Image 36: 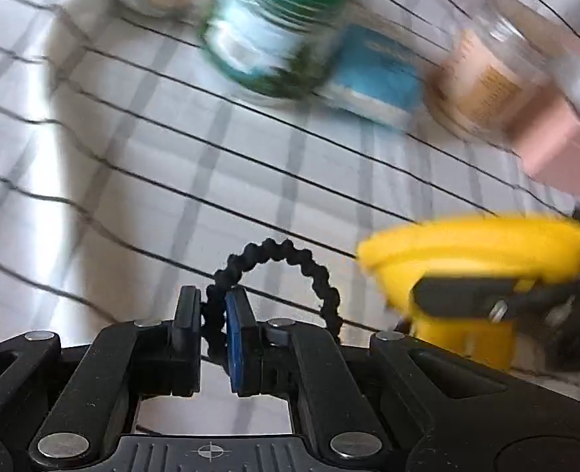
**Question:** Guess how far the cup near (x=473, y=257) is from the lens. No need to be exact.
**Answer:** About 18 cm

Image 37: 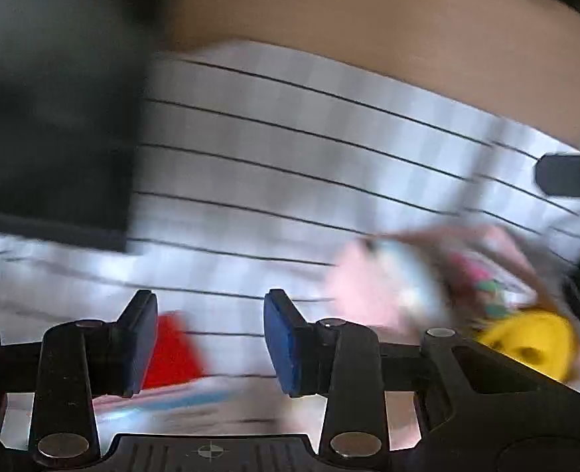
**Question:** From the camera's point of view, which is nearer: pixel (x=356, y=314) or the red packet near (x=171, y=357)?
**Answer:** The red packet near (x=171, y=357)

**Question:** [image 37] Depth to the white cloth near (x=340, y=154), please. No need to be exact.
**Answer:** About 43 cm

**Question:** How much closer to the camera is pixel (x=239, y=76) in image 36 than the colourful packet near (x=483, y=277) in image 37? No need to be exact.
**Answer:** 15 cm

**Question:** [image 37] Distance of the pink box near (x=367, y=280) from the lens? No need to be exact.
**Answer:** About 41 cm

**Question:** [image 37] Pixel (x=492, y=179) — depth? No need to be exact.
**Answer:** About 51 cm

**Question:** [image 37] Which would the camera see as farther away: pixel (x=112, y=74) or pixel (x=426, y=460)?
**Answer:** Pixel (x=112, y=74)

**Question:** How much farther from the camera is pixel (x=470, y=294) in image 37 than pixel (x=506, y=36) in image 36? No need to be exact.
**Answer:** 13 cm

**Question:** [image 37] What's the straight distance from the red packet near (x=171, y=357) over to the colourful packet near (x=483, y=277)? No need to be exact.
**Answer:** About 27 cm

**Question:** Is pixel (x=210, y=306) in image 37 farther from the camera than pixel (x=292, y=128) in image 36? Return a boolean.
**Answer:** True

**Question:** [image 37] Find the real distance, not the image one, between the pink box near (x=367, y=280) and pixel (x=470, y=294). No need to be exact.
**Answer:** About 10 cm

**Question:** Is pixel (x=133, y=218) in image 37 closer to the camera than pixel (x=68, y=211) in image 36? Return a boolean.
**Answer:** False

